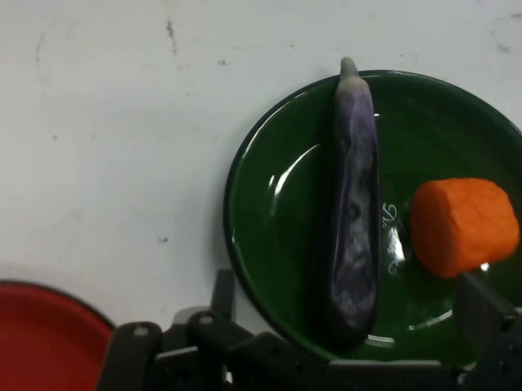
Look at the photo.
### Give your best guess for how wide the eggplant located at column 355, row 212 is.
1: 28 millimetres
2: 16 millimetres
1

### I'd like the real length of the eggplant located at column 355, row 212, please.
1: 180 millimetres
2: 127 millimetres
1

